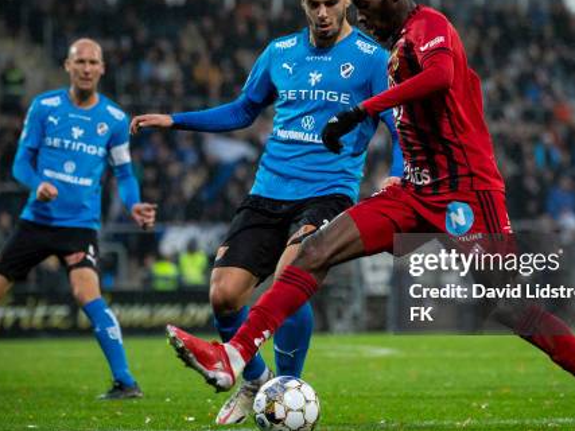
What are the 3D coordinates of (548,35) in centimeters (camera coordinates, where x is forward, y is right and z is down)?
(6439, 641, -441)

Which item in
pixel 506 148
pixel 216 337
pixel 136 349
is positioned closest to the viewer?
pixel 136 349

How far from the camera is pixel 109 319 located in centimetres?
2023

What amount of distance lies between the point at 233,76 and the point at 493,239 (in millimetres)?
38543

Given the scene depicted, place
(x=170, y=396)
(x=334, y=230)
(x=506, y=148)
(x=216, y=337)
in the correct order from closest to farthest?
1. (x=334, y=230)
2. (x=170, y=396)
3. (x=216, y=337)
4. (x=506, y=148)

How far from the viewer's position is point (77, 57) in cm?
2046

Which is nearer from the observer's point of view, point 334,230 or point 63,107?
point 334,230

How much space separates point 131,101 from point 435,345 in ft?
49.7

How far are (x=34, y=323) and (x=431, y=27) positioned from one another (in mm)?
25864

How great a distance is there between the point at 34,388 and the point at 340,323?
21.1m

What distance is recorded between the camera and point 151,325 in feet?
130

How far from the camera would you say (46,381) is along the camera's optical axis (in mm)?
22900

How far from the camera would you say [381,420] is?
1597cm

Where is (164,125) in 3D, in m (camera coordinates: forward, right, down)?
(14.80, -0.69, -0.50)

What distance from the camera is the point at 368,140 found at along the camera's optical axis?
1591 cm

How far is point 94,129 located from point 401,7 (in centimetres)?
772

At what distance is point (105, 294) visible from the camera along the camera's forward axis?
38.3 m

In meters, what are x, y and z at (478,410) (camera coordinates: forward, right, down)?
(17.29, 1.26, 1.28)

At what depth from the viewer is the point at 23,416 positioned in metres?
16.8

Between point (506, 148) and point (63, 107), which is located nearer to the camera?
point (63, 107)

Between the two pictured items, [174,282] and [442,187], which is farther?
[174,282]

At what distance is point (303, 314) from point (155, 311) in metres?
23.8

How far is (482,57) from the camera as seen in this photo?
5998 cm
